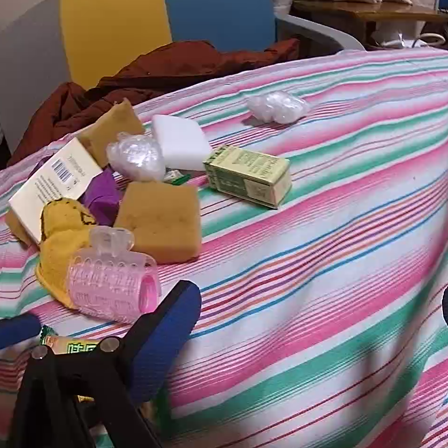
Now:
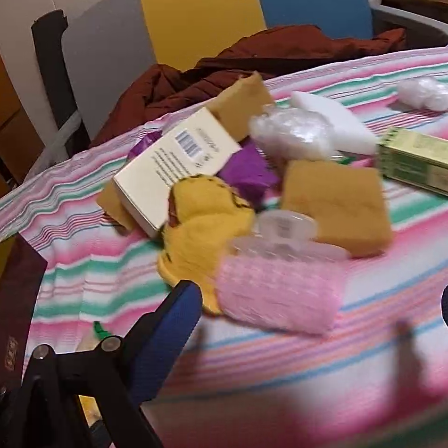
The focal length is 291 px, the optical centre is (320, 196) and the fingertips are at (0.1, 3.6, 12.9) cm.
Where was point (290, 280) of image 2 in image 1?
[109, 281]
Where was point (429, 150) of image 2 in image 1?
[245, 166]
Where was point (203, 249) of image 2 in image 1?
[59, 259]
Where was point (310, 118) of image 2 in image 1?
[146, 144]
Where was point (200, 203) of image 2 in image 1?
[58, 222]
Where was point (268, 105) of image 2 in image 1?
[122, 133]
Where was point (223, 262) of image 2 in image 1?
[72, 268]
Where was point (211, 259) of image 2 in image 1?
[64, 266]
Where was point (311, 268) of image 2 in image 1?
[122, 271]
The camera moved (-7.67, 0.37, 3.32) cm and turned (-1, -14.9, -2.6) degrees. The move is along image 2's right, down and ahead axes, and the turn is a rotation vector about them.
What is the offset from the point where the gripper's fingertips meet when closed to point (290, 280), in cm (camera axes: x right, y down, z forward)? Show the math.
Match in image 1: (109, 281)
Lens distortion: too large to triangulate
Depth by eye: about 13.3 cm
Right of the camera: about -1.5 cm
Down from the camera: about 4.0 cm
Offset = (right, down, depth) - fingertips = (-1.5, 4.0, 13.3) - (0.1, 3.6, 12.9) = (-1.6, 0.4, 0.4) cm
Is that point where the fingertips would close? yes
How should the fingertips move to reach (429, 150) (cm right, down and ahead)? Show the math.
Match in image 1: (245, 166)
Lens distortion: too large to triangulate
Depth by eye: about 19.7 cm
Right of the camera: about 7.8 cm
Down from the camera: about -3.3 cm
Offset = (right, down, depth) - fingertips = (7.8, -3.3, 19.7) - (0.1, 3.6, 12.9) = (7.7, -6.9, 6.8) cm
Is that point where the fingertips would close? no
